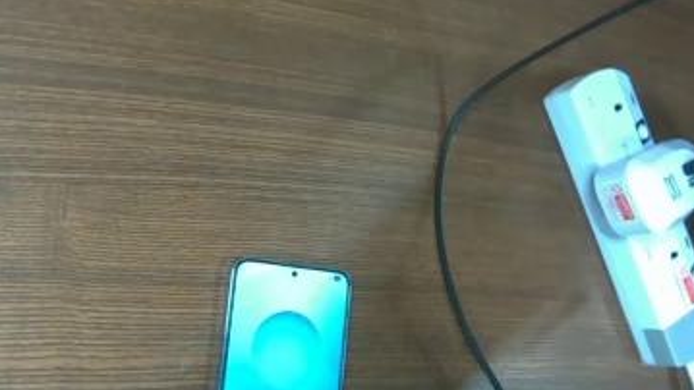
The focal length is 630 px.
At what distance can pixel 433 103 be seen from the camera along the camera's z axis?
0.417 m

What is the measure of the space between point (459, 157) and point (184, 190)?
0.599ft

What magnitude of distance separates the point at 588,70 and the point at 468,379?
0.242 m

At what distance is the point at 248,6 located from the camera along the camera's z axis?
363 millimetres

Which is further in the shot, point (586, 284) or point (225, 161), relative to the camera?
point (586, 284)

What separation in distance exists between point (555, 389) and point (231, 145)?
0.268m

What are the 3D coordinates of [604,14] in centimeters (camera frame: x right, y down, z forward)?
(18.7, -13.3, 50.3)

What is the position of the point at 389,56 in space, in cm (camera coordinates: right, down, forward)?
(2.5, -8.6, 40.5)

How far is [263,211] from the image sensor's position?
35.0cm

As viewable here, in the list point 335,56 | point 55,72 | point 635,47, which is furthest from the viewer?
point 635,47

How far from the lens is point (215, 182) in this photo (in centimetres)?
33.9

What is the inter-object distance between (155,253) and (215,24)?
0.135 metres

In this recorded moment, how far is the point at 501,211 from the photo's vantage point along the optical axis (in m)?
0.431

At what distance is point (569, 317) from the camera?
1.465ft

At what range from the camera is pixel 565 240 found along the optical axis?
0.455m

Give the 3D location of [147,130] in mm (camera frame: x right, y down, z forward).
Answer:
(-106, -35, 324)

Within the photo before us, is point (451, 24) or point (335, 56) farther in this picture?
point (451, 24)

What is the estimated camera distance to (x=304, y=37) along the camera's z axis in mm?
378

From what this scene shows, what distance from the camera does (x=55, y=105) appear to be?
11.93 inches

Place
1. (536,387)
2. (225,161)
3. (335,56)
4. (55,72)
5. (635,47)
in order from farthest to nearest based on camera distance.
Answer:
1. (635,47)
2. (536,387)
3. (335,56)
4. (225,161)
5. (55,72)

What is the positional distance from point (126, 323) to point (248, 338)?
0.064m

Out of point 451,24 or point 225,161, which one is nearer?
point 225,161

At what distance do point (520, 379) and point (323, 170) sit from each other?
0.619ft
